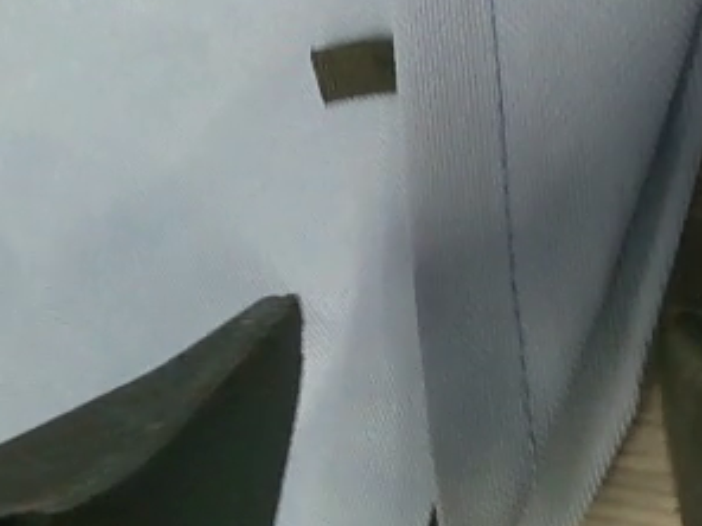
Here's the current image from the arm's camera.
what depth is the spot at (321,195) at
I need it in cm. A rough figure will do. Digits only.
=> 18
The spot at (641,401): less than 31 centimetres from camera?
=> yes
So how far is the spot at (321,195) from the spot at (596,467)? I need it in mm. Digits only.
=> 73
